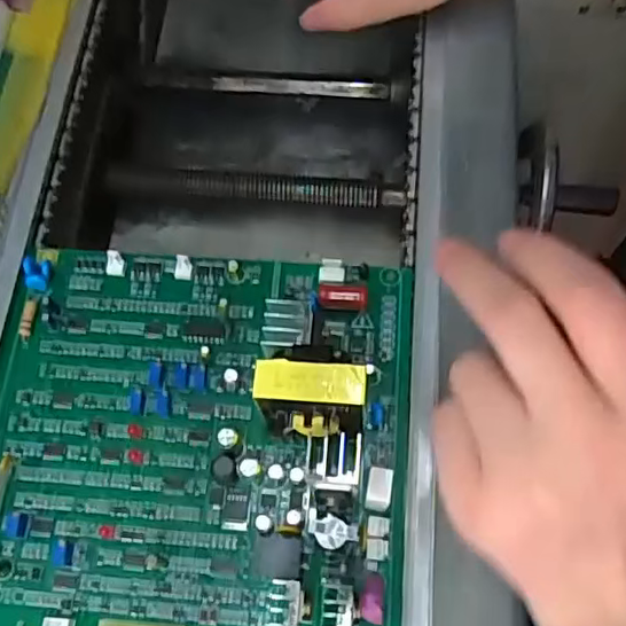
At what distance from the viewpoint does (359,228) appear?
1.525ft

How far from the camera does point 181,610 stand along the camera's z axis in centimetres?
27.4

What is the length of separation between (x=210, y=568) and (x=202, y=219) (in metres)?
0.258

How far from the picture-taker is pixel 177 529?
28.8 centimetres

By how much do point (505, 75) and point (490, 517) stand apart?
25.1 cm

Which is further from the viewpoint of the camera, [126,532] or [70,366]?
[70,366]

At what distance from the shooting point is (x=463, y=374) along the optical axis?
21.0 centimetres

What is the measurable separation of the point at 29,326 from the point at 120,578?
0.126 m

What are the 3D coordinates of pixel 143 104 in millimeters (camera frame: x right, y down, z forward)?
(-116, -142, 481)

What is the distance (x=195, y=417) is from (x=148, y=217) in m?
0.207

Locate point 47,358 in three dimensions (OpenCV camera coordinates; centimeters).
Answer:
(-12.4, 2.2, 32.0)

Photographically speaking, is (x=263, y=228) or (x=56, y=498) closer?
(x=56, y=498)

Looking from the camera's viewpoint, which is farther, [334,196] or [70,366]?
[334,196]

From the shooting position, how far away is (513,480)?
19.2cm

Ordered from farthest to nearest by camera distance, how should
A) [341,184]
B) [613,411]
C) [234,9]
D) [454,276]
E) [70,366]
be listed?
[234,9] > [341,184] > [70,366] > [454,276] > [613,411]

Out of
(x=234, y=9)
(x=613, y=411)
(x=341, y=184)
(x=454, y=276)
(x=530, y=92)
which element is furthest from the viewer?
(x=530, y=92)

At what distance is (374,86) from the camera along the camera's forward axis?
0.467m

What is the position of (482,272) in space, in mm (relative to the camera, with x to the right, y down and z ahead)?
(50, -12, 206)

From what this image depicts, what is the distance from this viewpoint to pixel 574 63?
0.746m

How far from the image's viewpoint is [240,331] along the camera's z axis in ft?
1.063

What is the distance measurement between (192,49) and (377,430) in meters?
0.370

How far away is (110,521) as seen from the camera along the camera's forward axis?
28.9 cm

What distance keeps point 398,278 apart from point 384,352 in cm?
3.9
